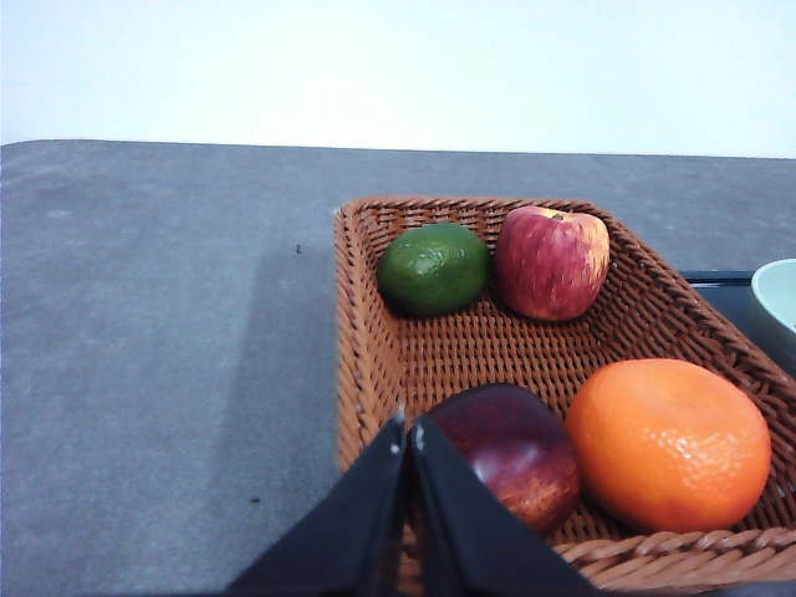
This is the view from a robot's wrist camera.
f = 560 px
Query: If this photo were turned upside down, which would then appear higher in it: the green fruit located at <432, 273> or the orange located at <673, 444>?
Result: the orange
Query: If the arm is centered on the orange located at <673, 444> and needs to be centered on the green fruit located at <432, 273>, does it move right or left in the camera view?
Result: left
Query: If the dark red apple located at <551, 251> were pushed toward the right edge of the photo, would it get horizontally farther from the orange located at <673, 444>?
Result: no
